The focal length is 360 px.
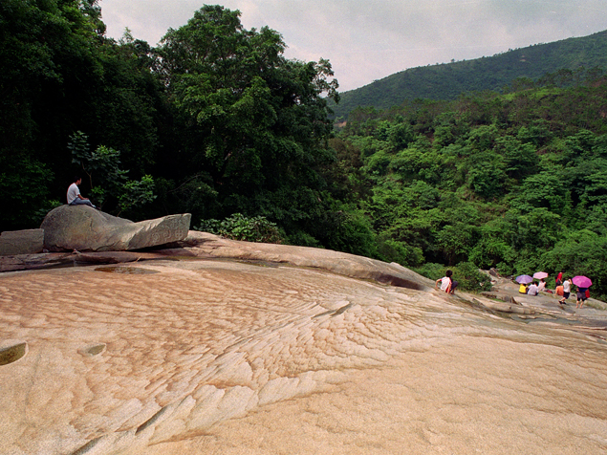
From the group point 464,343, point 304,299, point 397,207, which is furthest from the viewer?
point 397,207

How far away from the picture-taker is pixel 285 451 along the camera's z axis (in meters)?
1.53

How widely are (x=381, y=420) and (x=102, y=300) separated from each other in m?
3.13

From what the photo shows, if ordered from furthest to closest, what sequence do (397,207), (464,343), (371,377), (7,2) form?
(397,207) → (7,2) → (464,343) → (371,377)

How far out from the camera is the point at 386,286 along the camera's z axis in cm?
614

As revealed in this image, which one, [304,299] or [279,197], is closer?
[304,299]

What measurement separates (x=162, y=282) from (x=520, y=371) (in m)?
3.87

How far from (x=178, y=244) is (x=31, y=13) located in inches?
277

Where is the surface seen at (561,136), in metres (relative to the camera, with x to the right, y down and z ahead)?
(30.70, -10.88, 43.53)

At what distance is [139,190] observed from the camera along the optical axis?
998 centimetres

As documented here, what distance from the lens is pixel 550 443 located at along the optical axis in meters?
1.55

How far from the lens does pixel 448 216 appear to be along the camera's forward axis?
1304 inches

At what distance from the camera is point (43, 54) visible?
340 inches

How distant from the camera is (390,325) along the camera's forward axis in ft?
10.5

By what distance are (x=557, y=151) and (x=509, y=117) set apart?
974 cm

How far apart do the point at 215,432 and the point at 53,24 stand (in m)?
11.5

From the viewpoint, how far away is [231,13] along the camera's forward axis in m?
14.2

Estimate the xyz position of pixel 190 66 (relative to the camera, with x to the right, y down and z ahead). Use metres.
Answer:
(-4.61, -6.56, 14.40)

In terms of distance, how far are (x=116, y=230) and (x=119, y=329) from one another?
4269 millimetres

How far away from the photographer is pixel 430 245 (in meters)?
30.5

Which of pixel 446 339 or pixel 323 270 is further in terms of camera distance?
pixel 323 270

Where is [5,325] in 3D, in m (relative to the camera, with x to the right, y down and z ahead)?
(-2.45, 0.80, 2.85)

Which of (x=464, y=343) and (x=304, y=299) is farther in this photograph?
(x=304, y=299)
